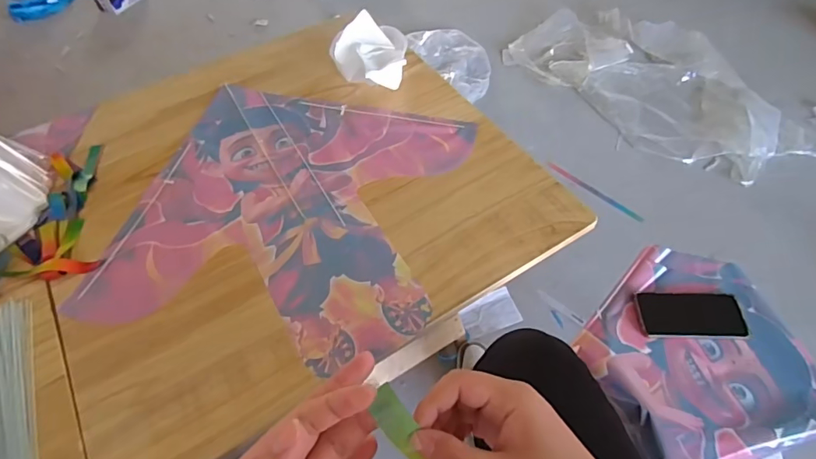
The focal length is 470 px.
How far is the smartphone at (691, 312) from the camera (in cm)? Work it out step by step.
Opposite edges: (638, 314), (743, 315)
True span across the view ~ 17.1 cm
Apparent span = sqrt((743 - 638)**2 + (315 - 314)**2) = 105 px
Depth = focal length * true span / apparent span = 470 * 17.1 / 105 = 76.5 cm
